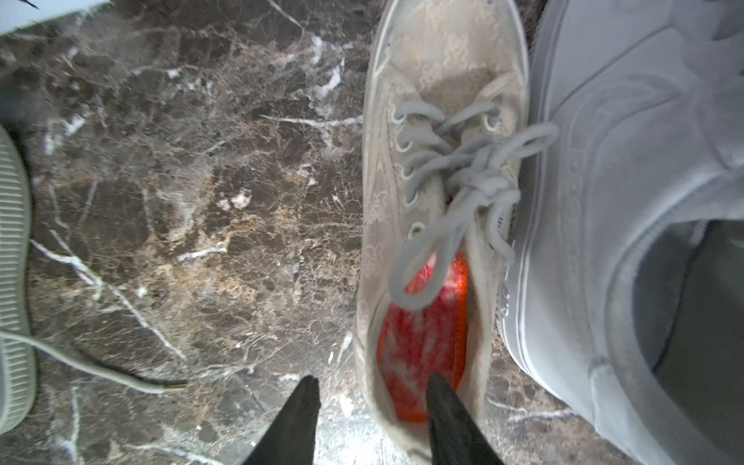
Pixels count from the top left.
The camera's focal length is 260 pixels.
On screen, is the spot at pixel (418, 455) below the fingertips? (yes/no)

Yes

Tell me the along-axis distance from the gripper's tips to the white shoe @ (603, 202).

About 3.1 centimetres

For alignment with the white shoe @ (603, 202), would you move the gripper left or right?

Right

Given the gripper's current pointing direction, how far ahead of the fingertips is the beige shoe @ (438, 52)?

About 10.4 centimetres

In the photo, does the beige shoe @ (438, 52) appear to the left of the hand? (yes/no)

No

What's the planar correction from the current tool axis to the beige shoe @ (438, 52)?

Right 3.6 centimetres; up 10.9 centimetres

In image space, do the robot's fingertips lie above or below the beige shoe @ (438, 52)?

Below

